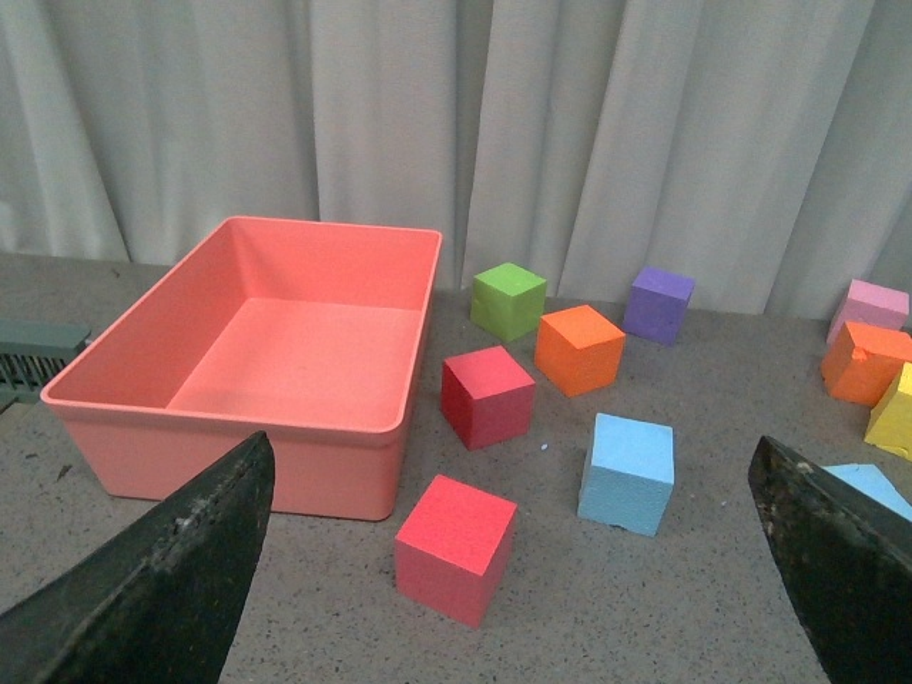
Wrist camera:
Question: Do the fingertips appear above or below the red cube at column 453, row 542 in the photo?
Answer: The fingertips appear above the red cube at column 453, row 542 in the photo.

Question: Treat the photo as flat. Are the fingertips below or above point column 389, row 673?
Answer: In the photo, the fingertips are above point column 389, row 673.

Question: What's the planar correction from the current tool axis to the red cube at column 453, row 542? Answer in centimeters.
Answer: To center the red cube at column 453, row 542 on the tool axis, the gripper moves 1.1 centimeters left and 20.5 centimeters down.

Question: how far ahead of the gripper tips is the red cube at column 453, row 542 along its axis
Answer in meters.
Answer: The forward distance from the fingertips along the gripper's pointing direction to the red cube at column 453, row 542 is 0.160 meters.

